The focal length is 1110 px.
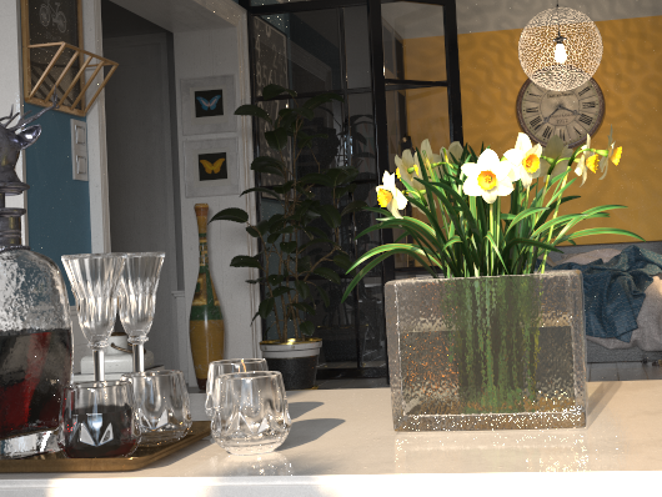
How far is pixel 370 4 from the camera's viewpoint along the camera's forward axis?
20.9ft

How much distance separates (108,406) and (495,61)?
8.49 metres

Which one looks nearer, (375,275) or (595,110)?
(375,275)

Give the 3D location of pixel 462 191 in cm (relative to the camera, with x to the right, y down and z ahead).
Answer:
(16, -7, 133)

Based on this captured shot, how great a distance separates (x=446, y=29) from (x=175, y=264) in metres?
2.33

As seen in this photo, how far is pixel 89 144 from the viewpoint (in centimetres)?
487

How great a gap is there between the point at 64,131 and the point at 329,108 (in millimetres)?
2530

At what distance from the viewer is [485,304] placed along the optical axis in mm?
1232

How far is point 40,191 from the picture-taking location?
4.44 m

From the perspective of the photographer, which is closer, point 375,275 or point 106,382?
point 106,382

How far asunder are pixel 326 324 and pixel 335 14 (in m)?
1.94

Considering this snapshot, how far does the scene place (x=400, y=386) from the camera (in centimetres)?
126

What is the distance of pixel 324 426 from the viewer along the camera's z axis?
1.36 metres

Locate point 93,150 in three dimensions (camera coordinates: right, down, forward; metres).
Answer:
(-1.04, -0.43, 4.86)

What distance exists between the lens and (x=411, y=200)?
1306mm

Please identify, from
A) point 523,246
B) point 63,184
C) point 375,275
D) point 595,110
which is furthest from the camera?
point 595,110

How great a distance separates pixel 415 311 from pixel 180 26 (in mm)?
5844

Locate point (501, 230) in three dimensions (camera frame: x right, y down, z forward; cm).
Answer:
(20, -2, 132)

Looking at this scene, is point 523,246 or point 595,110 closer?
point 523,246

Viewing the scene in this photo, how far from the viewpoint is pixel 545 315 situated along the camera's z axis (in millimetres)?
1217

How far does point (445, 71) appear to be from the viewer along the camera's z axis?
6.66m

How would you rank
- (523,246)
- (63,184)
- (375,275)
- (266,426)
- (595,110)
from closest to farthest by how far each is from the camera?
(266,426) < (523,246) < (63,184) < (375,275) < (595,110)

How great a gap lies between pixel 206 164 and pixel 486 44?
11.2 feet
